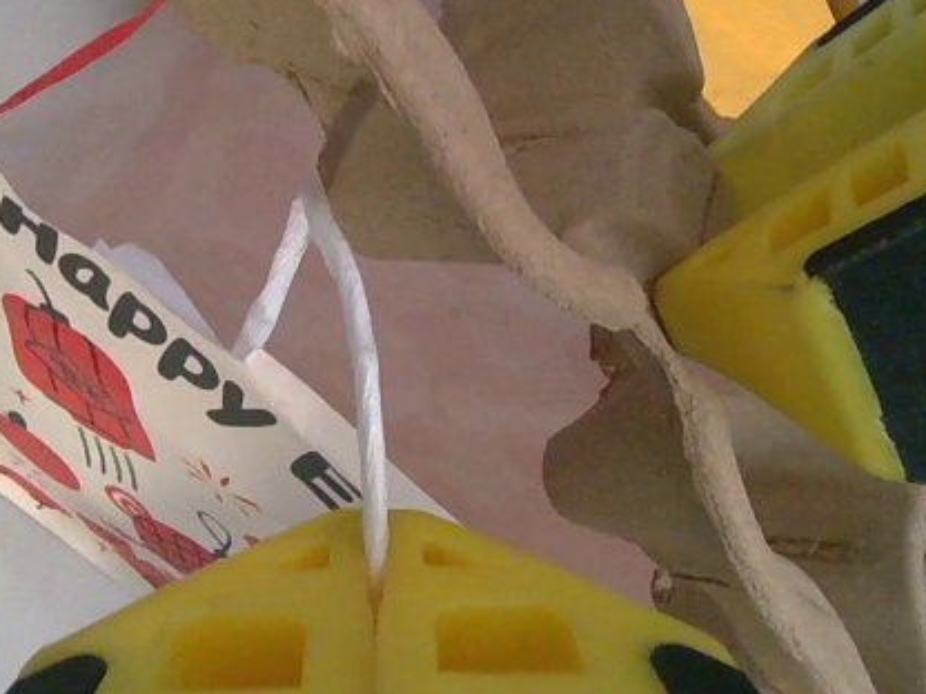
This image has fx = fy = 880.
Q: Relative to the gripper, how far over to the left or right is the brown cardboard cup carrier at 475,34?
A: Right: 2.0 cm
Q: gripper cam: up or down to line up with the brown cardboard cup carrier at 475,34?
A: Up
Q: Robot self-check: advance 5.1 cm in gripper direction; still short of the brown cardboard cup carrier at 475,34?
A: Yes
